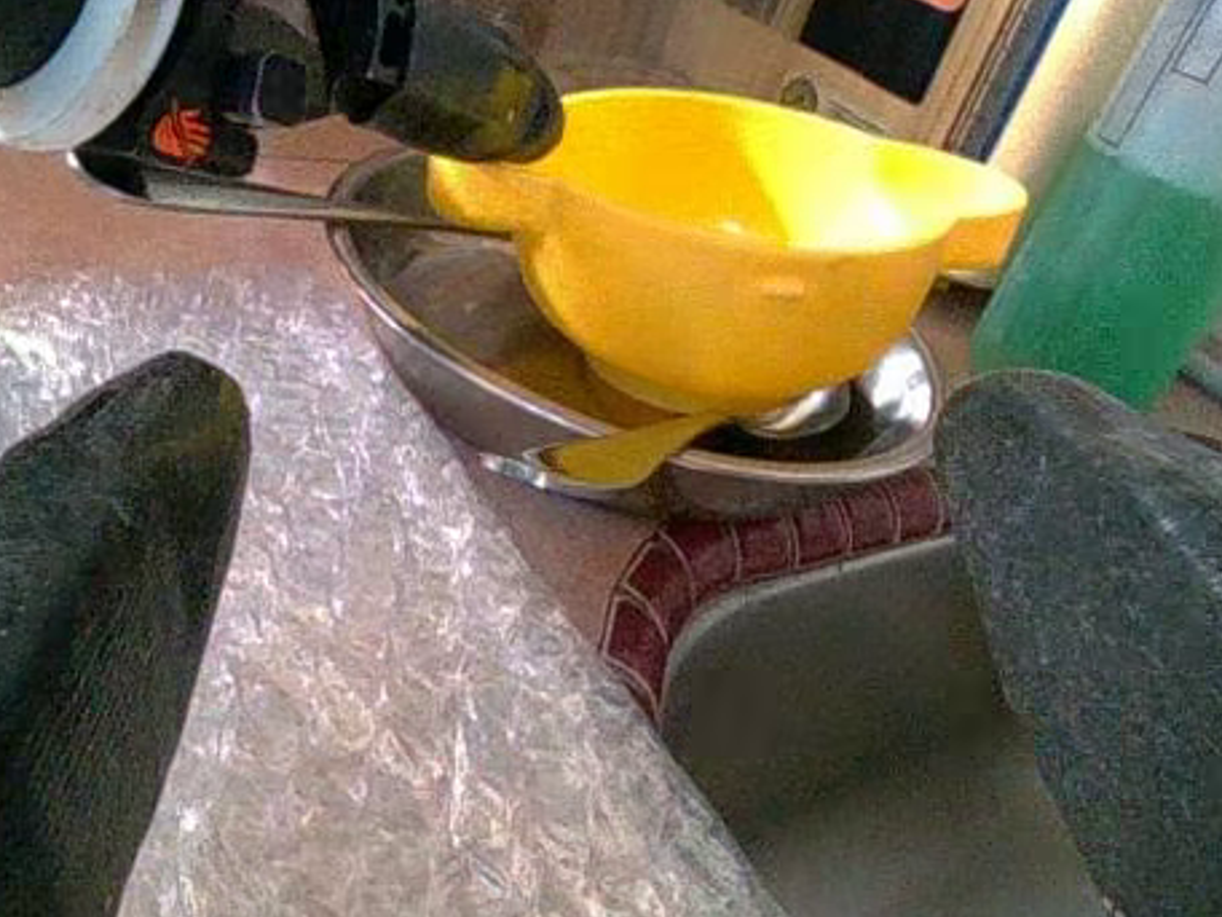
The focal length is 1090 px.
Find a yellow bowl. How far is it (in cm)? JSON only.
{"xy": [738, 296], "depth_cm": 22.7}
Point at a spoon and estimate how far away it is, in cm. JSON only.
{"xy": [617, 462], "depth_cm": 21.3}
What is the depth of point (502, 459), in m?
0.235
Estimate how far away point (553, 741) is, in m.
0.155
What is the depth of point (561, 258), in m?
0.247
